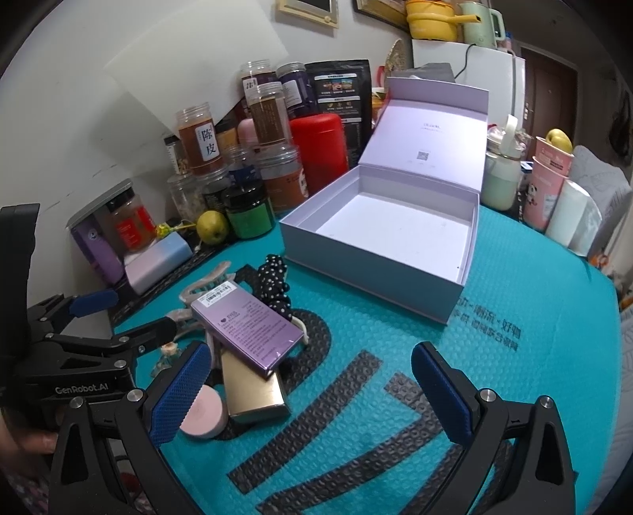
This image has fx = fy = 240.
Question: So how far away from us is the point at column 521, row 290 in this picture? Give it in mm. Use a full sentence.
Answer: The point at column 521, row 290 has a depth from the camera of 231 millimeters.

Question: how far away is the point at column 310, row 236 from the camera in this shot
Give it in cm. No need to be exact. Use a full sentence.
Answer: The distance between the lens and the point at column 310, row 236 is 27 centimeters.

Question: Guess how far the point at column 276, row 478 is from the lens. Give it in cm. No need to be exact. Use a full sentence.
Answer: The depth of the point at column 276, row 478 is 14 centimeters.

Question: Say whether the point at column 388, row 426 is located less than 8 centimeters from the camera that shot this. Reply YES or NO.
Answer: NO

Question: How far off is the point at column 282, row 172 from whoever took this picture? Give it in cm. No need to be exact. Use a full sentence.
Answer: Along the camera's viewing axis, the point at column 282, row 172 is 36 centimeters out.

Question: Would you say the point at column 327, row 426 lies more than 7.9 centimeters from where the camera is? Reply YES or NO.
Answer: YES

